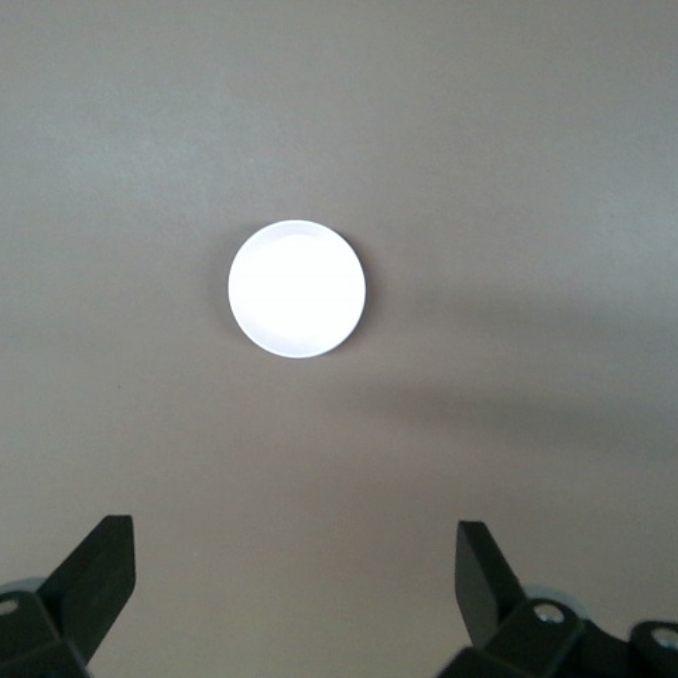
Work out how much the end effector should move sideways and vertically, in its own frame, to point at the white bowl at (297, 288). 2.2 centimetres left / 8.4 centimetres up
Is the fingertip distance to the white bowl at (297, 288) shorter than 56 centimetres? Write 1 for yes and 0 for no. 1
